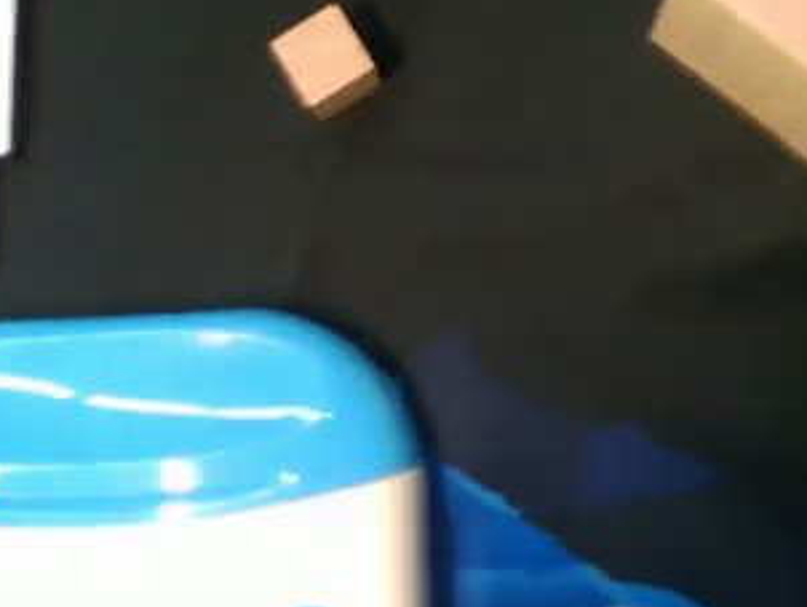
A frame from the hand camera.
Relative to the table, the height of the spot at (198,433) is 1.0 inches.
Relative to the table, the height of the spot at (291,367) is 0.8 inches.
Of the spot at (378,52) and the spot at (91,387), the spot at (91,387) is higher.
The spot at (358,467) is 0.9 inches above the table.
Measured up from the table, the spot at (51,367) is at 0.9 inches.
